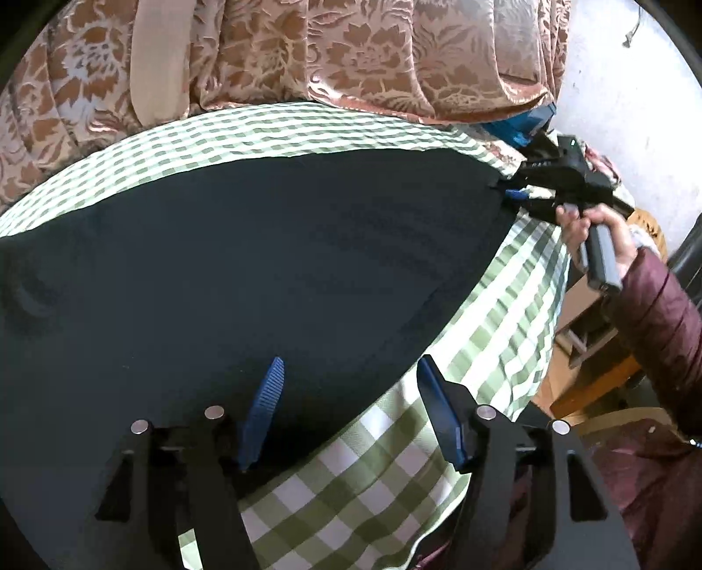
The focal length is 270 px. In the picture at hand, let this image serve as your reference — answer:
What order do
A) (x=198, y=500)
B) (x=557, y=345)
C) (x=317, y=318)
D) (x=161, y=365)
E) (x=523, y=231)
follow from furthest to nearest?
1. (x=557, y=345)
2. (x=523, y=231)
3. (x=317, y=318)
4. (x=161, y=365)
5. (x=198, y=500)

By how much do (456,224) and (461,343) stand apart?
0.136 metres

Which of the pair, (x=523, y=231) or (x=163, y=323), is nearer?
(x=163, y=323)

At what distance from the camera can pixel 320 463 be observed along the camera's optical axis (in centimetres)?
10.8

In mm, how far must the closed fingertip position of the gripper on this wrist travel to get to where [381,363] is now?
26

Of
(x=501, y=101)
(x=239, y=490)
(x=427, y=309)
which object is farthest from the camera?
(x=501, y=101)

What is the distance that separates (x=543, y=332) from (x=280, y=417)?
9.46 inches

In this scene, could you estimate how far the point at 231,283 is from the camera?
15.5 centimetres

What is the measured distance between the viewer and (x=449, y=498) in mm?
112

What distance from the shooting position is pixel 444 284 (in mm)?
201

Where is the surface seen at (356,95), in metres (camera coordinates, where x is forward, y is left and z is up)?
(0.455, -0.010, 0.414)

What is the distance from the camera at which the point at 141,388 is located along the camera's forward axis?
10.3cm

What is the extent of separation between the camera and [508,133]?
2.054 ft

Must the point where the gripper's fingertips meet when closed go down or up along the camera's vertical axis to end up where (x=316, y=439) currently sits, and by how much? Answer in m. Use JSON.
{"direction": "down", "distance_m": 0.035}

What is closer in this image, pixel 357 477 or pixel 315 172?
pixel 357 477

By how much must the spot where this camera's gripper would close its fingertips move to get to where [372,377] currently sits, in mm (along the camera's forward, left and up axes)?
(12, -12, -11)

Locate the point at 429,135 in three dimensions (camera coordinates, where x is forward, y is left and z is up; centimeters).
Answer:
(47.4, -16.1, 32.8)

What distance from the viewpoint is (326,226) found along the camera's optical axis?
0.674ft

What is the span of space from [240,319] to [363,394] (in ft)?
0.259

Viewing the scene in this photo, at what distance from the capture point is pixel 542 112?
0.677m

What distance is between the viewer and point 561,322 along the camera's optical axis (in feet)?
2.434

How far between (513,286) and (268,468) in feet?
0.816

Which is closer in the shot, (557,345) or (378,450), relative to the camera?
(378,450)

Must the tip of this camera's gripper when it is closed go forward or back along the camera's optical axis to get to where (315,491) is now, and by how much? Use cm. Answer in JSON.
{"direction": "back", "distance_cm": 3.1}

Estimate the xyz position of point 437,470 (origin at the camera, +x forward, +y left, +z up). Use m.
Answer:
(0.118, -0.047, -0.096)

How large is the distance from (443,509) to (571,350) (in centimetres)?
140.5

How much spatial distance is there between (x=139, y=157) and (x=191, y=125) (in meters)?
0.108
